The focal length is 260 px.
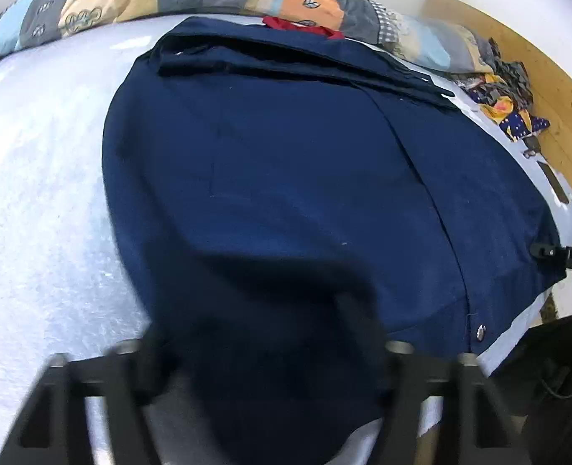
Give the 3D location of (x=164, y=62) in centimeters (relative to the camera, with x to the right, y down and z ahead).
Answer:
(-11.3, -16.4, 18.6)

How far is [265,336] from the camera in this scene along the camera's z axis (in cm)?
9.7

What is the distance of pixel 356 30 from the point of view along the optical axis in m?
0.506

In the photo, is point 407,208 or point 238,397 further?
point 407,208

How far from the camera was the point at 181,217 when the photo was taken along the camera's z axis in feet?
0.369

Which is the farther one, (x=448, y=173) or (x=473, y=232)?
(x=448, y=173)

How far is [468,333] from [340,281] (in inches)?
4.00

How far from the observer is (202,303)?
0.314 ft

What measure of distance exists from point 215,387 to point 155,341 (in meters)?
0.029

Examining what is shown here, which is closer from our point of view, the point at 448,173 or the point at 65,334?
the point at 65,334

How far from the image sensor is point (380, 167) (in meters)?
0.173

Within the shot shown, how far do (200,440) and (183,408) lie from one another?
16 mm

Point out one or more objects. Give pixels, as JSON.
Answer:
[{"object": "light blue bed", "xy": [26, 206]}, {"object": "large navy blue garment", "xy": [277, 155]}, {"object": "wooden board", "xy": [560, 93]}, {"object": "red cloth", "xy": [317, 30]}]

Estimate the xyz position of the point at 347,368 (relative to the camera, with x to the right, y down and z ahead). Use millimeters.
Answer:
(27, 57, 97)

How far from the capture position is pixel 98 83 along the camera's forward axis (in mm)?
175

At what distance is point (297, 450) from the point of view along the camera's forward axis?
0.078m

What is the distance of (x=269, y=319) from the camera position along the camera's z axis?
101 millimetres

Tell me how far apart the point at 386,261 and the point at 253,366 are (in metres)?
0.086
